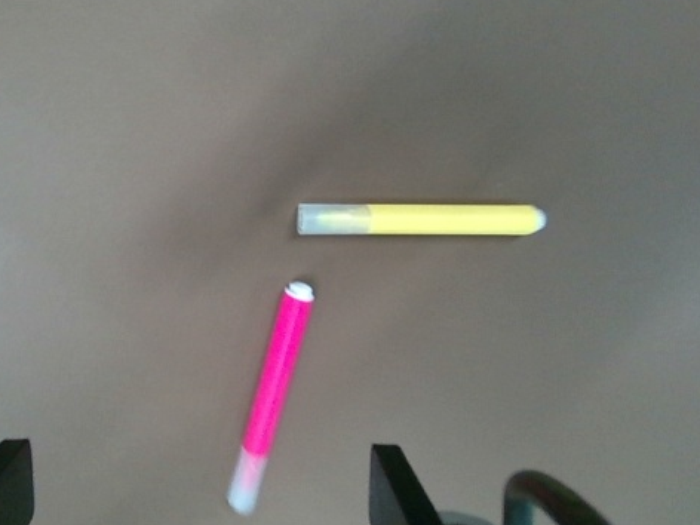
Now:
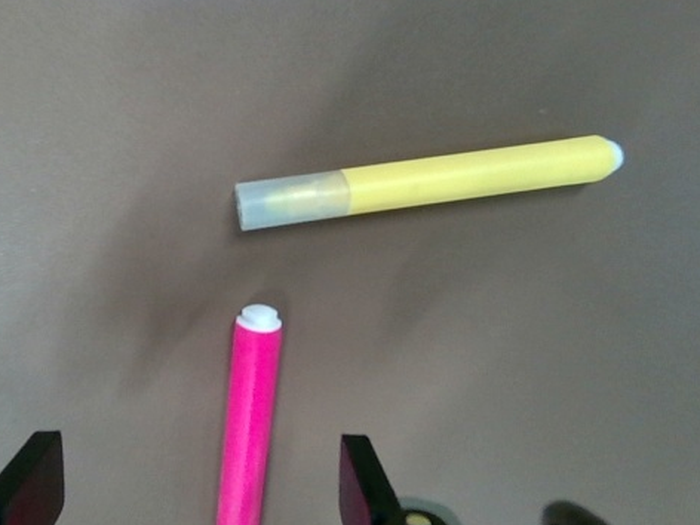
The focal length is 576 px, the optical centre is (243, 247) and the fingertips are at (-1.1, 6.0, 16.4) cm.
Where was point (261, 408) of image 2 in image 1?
[293, 350]
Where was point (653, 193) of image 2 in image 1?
[561, 248]
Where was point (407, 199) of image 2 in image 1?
[406, 229]
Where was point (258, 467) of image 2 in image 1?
[284, 390]
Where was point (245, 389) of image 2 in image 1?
[284, 336]
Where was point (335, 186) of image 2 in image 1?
[363, 214]
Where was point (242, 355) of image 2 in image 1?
[286, 313]
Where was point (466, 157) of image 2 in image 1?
[447, 208]
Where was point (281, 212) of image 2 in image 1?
[326, 226]
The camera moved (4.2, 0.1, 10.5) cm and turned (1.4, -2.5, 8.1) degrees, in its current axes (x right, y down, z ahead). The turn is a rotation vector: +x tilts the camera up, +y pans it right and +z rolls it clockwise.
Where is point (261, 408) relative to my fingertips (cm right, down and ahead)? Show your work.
Same point in image 1: (293, 350)
Lens distortion: small
Without the rotation = (293, 350) rotated by (-1.4, 2.5, -8.1) degrees = (334, 355)
Disparity in x = 334 - 261 = 73 px
Pixels from centre = 334 - 243 = 91 px
Depth = (focal length * move right - pixels from centre * move ahead) / disparity = (576 * 4.2 - 91 * 10.5) / 73 = (2419.2 - 955.5) / 73 = 1463.7 / 73 = 20.1 cm
Right of the camera = (x - centre x) * depth / focal length = (261 - 243) * 20.1 / 576 = 0.6 cm
Down from the camera = (y - centre y) * depth / focal length = (408 - 247) * 20.1 / 576 = 5.6 cm
From the fingertips = (right, down, depth) - fingertips = (0.6, 5.6, 20.1) - (-1.1, 6.0, 16.4) = (1.7, -0.4, 3.7) cm
Would the fingertips close on that exact spot? no
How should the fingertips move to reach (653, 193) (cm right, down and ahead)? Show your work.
Same point in image 1: (561, 248)
Lens distortion: small
Without the rotation = (561, 248) rotated by (-1.4, 2.5, -8.1) degrees = (592, 214)
Disparity in x = 592 - 653 = -61 px
Pixels from centre = 592 - 243 = 349 px
Depth = (focal length * move right - pixels from centre * move ahead) / disparity = (576 * 4.2 - 349 * 10.5) / (-61) = (2419.2 - 3664.5) / (-61) = -1245.3 / (-61) = 20.4 cm
Right of the camera ≈ 14.7 cm
Down from the camera ≈ -1.9 cm
From the fingertips = (right, down, depth) - fingertips = (14.7, -1.9, 20.4) - (-1.1, 6.0, 16.4) = (15.8, -7.9, 4.0) cm
Would the fingertips close on that exact spot? no
